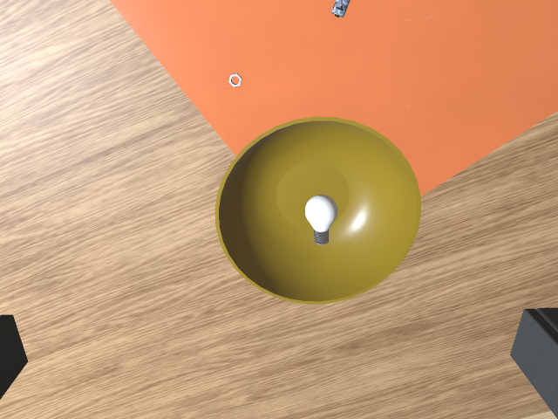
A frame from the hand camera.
### Next, the distance between the bowl at pixel column 282, row 193 and the spot at column 187, row 248. (in metres)
0.113 m

### Give me the direct distance from the nut at pixel column 232, row 83 to the spot at column 72, row 204. (in metres)
0.194 m

### Judging from the image, how far is the spot at column 129, row 330 from the bulb at pixel column 321, row 216 in metres?
0.257 m

### Is the bowl at pixel column 282, row 193 less than 0.6 m out from the lens? Reply YES or NO.
YES

### Work out how far the nut at pixel column 232, row 83 is from the camera's viewpoint. (in metres)
0.334 m

### Need depth of the spot at column 187, row 248 from the camera. (in metres)
0.404 m

### What's the camera's distance to the bulb at pixel column 321, row 216 in metres?
0.351 m

